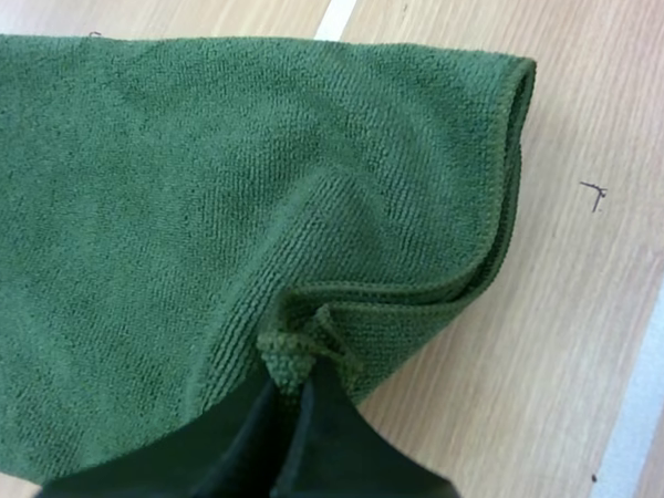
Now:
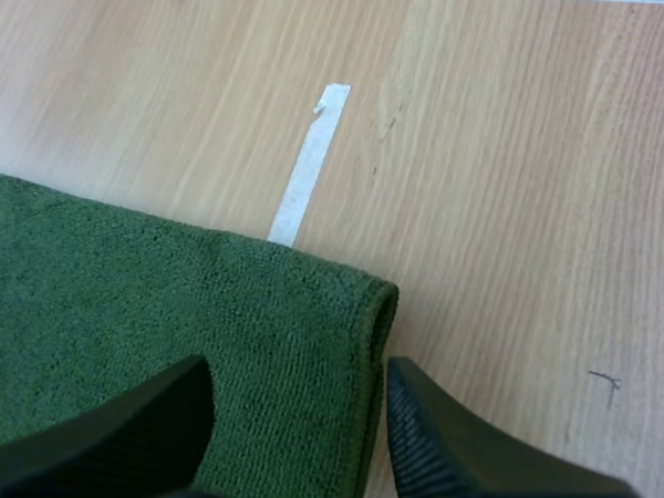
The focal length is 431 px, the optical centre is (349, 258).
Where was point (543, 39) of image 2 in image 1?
out of view
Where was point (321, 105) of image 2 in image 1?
out of view
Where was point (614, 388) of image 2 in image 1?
[600, 196]
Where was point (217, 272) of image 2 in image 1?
moved
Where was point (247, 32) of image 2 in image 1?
out of view
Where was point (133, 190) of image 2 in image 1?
[175, 21]
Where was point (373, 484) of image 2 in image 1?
hidden
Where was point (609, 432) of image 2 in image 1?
[590, 231]
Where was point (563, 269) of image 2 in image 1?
[570, 97]
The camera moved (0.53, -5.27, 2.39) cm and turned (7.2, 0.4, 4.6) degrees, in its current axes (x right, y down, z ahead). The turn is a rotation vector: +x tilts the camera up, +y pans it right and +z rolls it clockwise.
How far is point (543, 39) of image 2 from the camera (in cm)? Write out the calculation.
Match in image 1: out of view, so can't triangulate
Depth ≈ 17.8 cm
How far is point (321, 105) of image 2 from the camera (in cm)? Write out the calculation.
Match in image 1: out of view, so can't triangulate
Depth ≈ 19.5 cm
